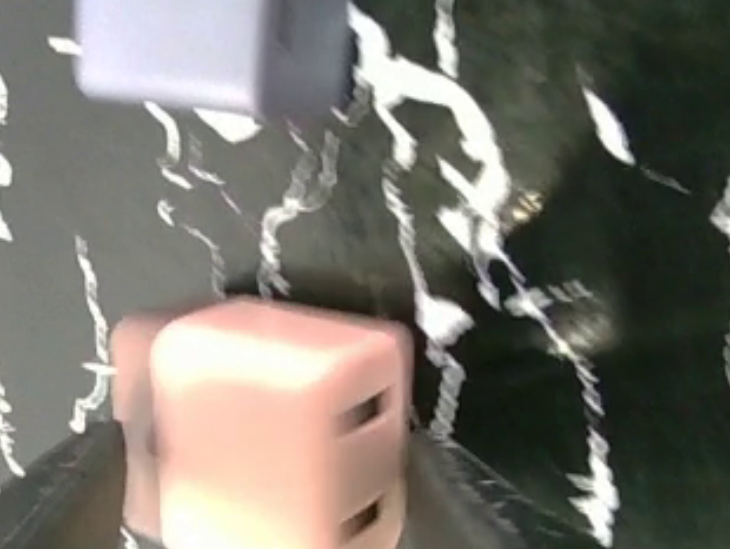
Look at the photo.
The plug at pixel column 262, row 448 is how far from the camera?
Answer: 13.4 cm
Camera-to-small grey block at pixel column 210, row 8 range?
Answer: 12.9 cm
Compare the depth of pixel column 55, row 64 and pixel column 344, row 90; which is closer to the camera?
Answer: pixel column 344, row 90
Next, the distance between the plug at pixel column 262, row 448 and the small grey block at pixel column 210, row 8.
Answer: 6.3 cm
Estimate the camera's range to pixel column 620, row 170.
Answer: 13.7 cm
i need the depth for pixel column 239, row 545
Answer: 13.9 cm
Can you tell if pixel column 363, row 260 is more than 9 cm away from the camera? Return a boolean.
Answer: true
